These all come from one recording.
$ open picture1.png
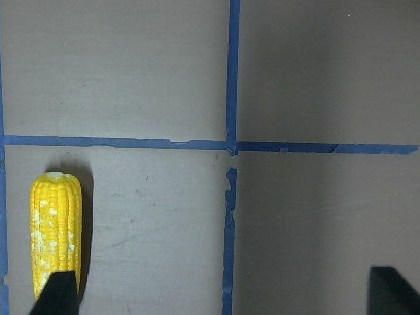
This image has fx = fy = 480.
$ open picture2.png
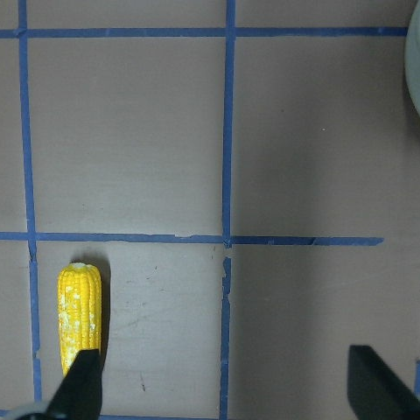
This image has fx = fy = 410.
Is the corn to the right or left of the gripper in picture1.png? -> left
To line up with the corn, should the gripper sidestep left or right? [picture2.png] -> left
